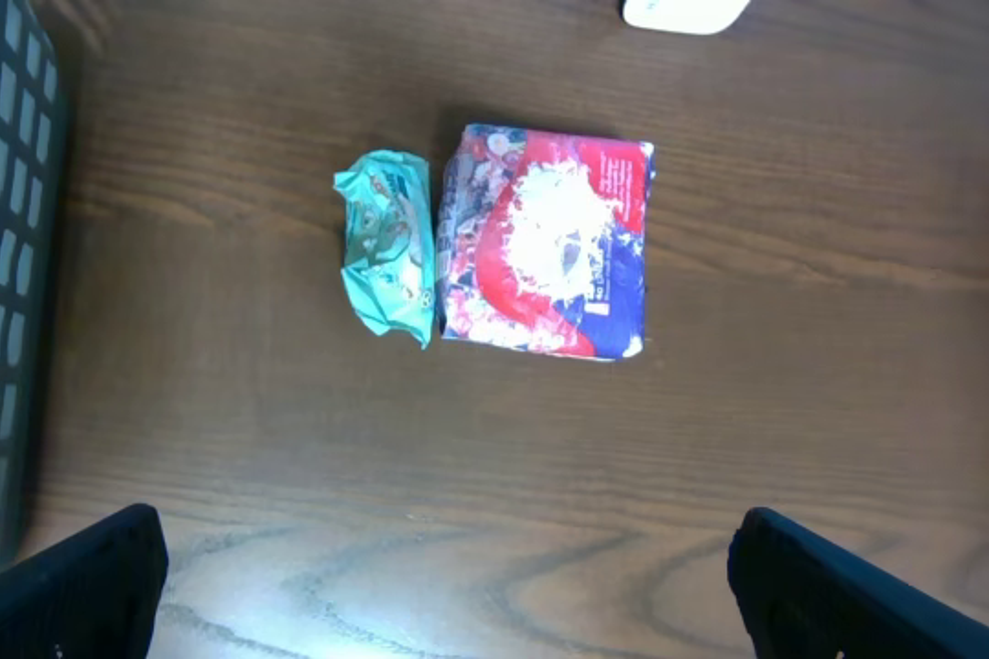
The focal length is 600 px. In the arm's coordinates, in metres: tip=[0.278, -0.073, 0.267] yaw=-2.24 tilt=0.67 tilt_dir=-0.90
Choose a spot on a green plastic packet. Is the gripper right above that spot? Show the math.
Green plastic packet: pixel (389, 266)
Where the gripper would land: (361, 469)
Offset right in the picture ≈ 0.009 m
Offset up in the picture ≈ 0.116 m
Picture right, in the arm's axes = (cos(yaw), sin(yaw)) = (cos(-2.24), sin(-2.24)) = (-0.620, -0.784)
Picture up, in the arm's axes = (-sin(yaw), cos(yaw)) = (0.784, -0.620)
Move = offset right × picture right + offset up × picture up = 0.009 × (-0.620, -0.784) + 0.116 × (0.784, -0.620) = (0.085, -0.079) m
New position = tip + move = (0.278, -0.073) + (0.085, -0.079) = (0.363, -0.152) m
Distance to move = √(0.085² + (-0.079)²) = 0.116 m
Lined up (within 0.02 m)? 0.116 ≥ 0.02, so no
